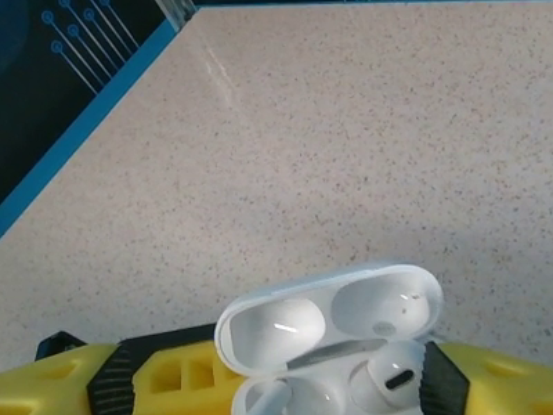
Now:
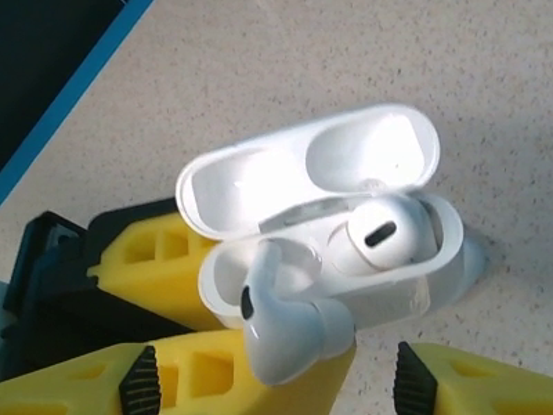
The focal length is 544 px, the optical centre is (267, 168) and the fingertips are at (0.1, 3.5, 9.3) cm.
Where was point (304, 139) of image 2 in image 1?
[331, 290]
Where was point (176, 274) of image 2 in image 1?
[202, 405]
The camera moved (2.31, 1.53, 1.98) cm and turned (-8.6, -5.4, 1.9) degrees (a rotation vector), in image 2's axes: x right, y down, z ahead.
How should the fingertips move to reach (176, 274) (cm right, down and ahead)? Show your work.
Match in image 1: (202, 405)
Lens distortion: small
Corrected for the turn = (202, 405) rotated by (8.6, 5.4, -1.9) degrees = (262, 313)
Disparity in x = 262 - 176 = 86 px
Pixels from centre = 262 - 267 = -5 px
Depth = (focal length × move right - pixels from centre × move ahead) / disparity = (544 × 2.31 - (-5) × 1.98) / 86 = (1256.64 - (-9.9)) / 86 = 1266.54 / 86 = 14.7 cm
Right of the camera = (x - centre x) × depth / focal length = (176 - 267) × 14.7 / 544 = -2.5 cm
Down from the camera = (y - centre y) × depth / focal length = (274 - 168) × 14.7 / 544 = 2.9 cm
Offset = (right, down, depth) - fingertips = (-2.5, 2.9, 14.7) - (0.1, 3.5, 9.3) = (-2.6, -0.6, 5.4) cm
Would the fingertips close on that exact spot? no
